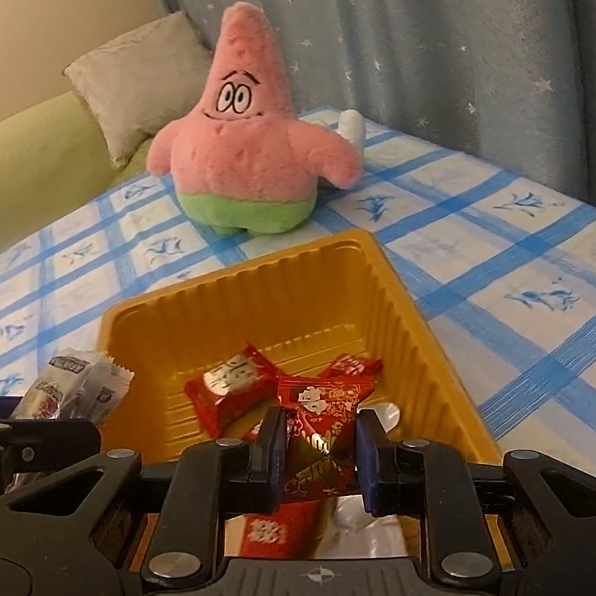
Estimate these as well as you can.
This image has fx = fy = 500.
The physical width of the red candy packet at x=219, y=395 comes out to 4 centimetres.
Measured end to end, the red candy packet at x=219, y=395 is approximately 6 centimetres.
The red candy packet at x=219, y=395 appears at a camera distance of 33 centimetres.
